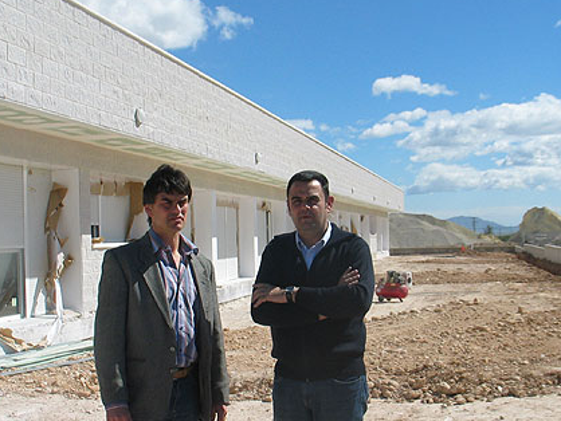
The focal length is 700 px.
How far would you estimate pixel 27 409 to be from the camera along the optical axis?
7.12 meters

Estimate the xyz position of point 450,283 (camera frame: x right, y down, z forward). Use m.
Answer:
(6.05, 2.61, 24.79)

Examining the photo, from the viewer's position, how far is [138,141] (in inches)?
502

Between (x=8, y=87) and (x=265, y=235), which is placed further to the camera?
(x=265, y=235)

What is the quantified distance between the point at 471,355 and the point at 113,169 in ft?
24.7

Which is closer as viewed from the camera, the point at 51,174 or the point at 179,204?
the point at 179,204

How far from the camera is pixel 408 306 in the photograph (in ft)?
57.6

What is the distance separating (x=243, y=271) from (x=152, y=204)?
18.5 m

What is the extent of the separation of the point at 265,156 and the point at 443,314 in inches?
307

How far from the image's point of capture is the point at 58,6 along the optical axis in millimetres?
10469

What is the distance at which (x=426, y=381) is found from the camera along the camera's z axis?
7969mm

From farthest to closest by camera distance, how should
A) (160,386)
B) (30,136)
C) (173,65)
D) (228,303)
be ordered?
(228,303) > (173,65) > (30,136) > (160,386)

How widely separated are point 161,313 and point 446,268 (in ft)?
107

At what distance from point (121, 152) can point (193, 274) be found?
426 inches

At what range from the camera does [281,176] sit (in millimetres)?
21830

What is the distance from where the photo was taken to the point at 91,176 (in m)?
13.0

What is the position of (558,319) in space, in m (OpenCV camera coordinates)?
(5.37, 2.11, 13.39)

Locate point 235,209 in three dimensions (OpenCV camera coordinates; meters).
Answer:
(-1.39, -0.01, 21.55)

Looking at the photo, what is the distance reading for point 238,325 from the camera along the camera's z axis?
14.2m

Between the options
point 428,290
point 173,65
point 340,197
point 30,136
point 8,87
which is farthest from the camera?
point 340,197

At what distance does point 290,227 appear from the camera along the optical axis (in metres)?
26.5

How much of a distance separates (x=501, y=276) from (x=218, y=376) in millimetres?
25597

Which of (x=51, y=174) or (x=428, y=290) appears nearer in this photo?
(x=51, y=174)
